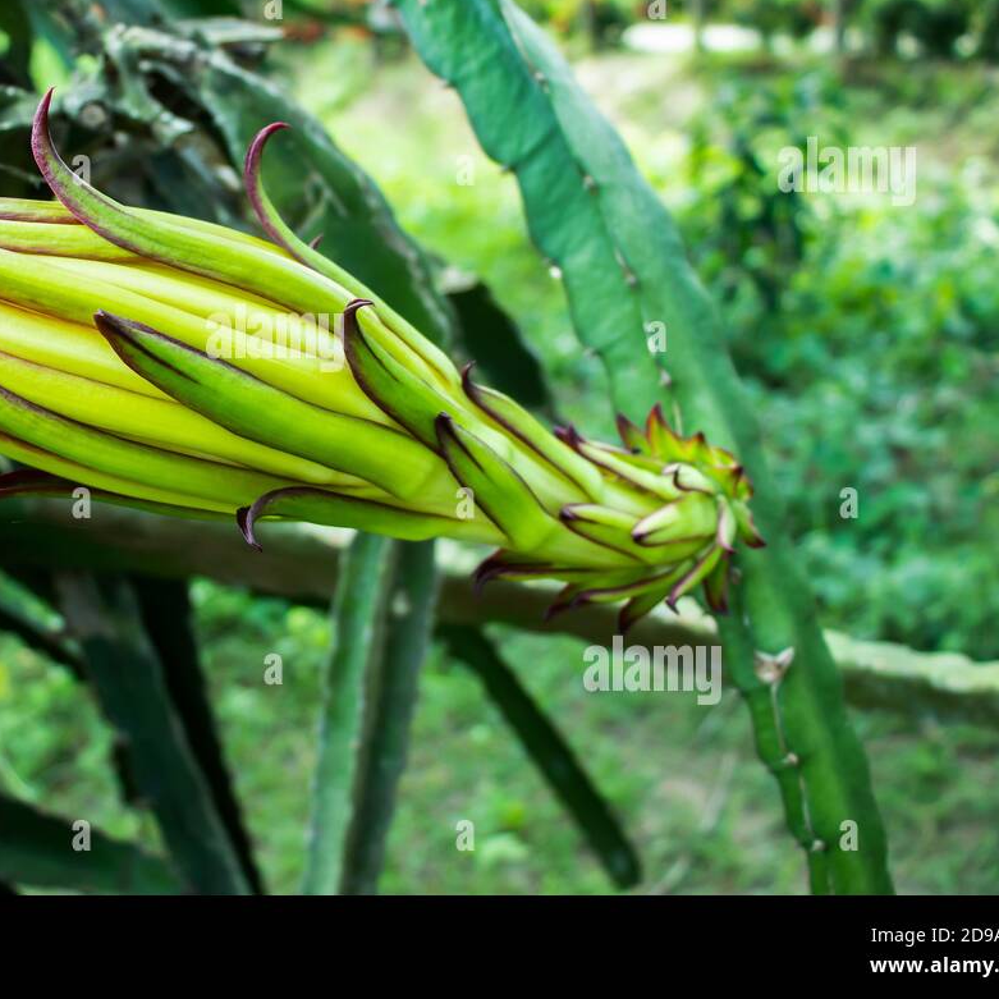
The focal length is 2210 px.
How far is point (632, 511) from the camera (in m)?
0.626
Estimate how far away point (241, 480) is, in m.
0.556
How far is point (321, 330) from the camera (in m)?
0.558
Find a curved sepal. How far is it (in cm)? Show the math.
Pixel: (269, 409)
Opposite edges: (96, 326), (429, 482)
Span in the image = sqrt((429 - 96)^2 + (482 - 326)^2) = 368 px
Physical span: about 9.0 cm
Depth = focal length * physical span / span in the image = 2210 * 9.0 / 368 = 54.0 cm
